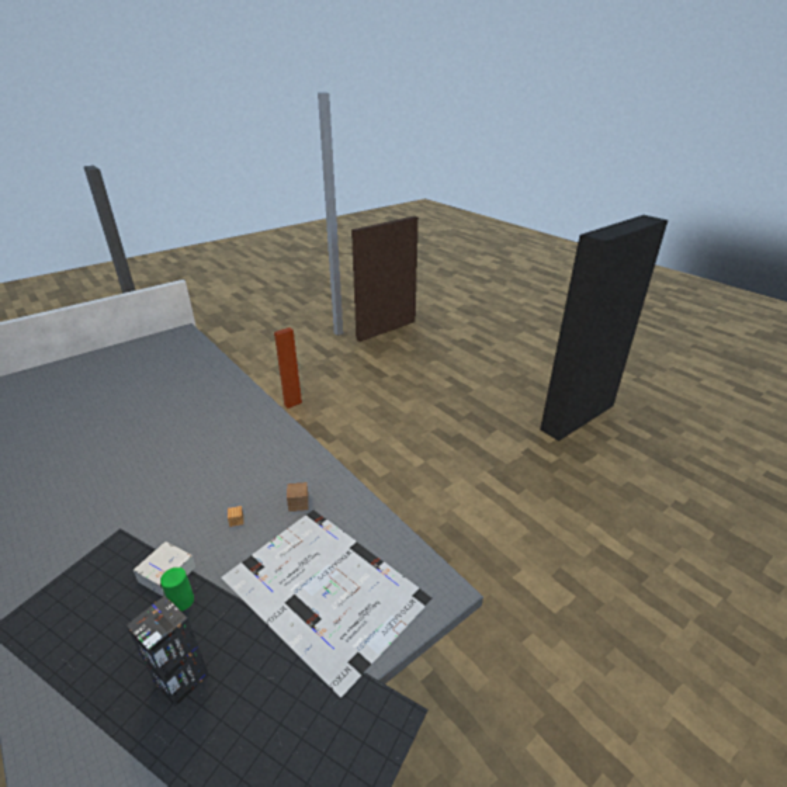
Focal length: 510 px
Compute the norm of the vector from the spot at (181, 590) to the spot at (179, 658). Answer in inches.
6 inches
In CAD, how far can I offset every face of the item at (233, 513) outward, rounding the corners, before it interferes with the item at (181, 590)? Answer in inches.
6 inches
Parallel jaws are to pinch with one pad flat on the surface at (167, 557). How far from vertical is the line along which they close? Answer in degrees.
0°
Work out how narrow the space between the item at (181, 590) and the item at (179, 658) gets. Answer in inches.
3 inches
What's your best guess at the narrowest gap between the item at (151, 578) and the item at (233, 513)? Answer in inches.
4 inches
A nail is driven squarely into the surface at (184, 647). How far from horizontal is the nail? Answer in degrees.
0°
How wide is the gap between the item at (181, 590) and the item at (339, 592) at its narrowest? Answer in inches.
2 inches
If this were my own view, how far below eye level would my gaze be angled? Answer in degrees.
34°
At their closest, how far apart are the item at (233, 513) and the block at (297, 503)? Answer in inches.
3 inches
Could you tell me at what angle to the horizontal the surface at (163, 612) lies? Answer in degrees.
0°
